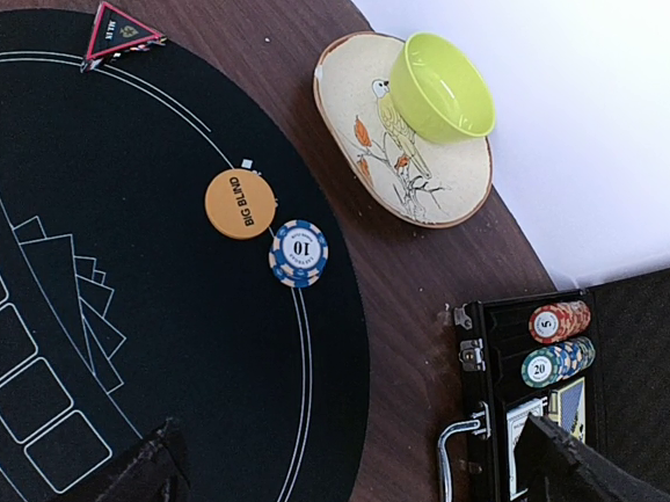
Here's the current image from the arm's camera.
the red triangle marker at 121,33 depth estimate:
0.226 m
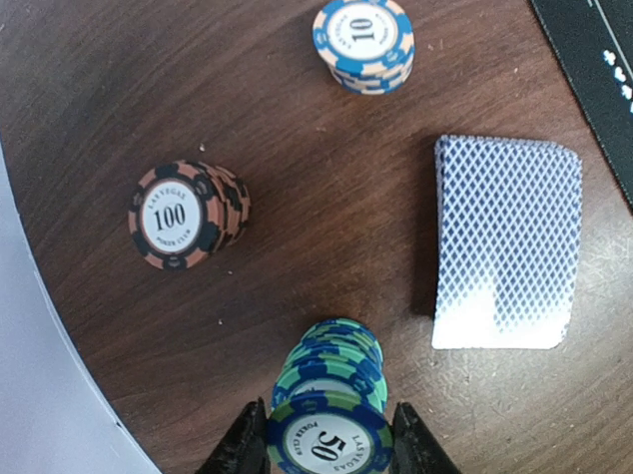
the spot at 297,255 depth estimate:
0.152 m
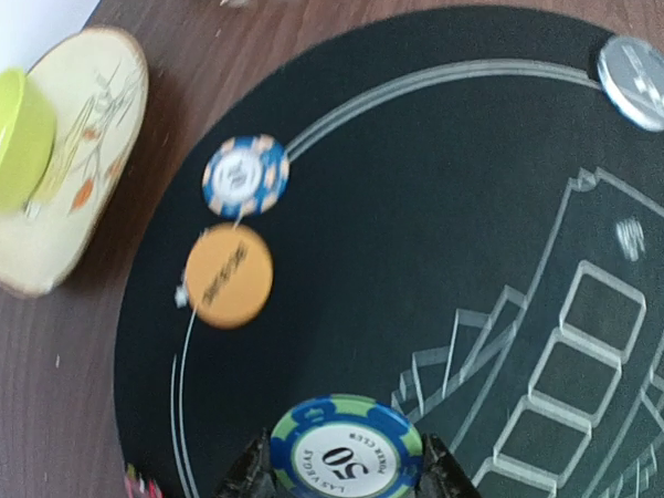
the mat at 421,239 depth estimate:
0.170 m
